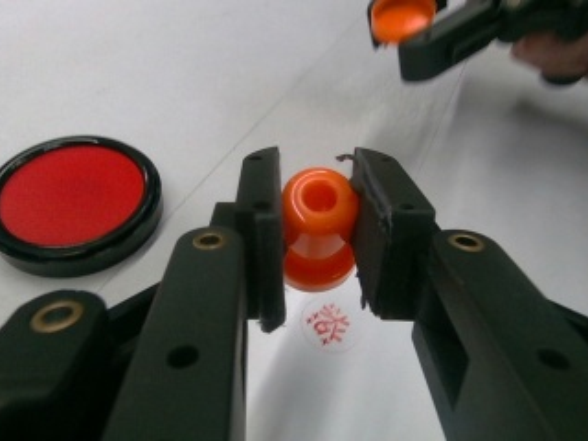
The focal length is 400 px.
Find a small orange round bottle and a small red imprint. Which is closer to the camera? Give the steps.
Small orange round bottle: pixel (318, 195), depth ≈ 10.2 cm
Small red imprint: pixel (327, 320), depth ≈ 15.4 cm
Compare the depths: 10.2 < 15.4
Answer: small orange round bottle
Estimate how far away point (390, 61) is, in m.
0.294
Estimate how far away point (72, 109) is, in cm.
21.3
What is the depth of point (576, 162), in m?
0.246
